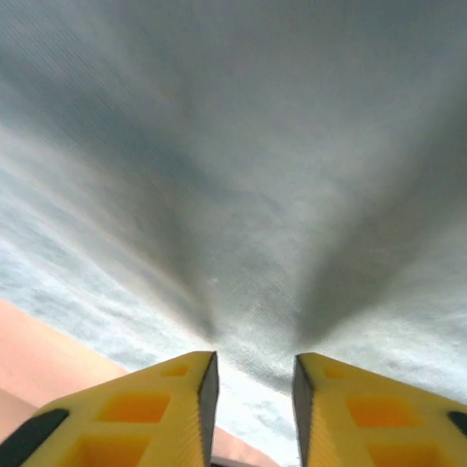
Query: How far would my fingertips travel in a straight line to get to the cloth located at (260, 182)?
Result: 0.047 m
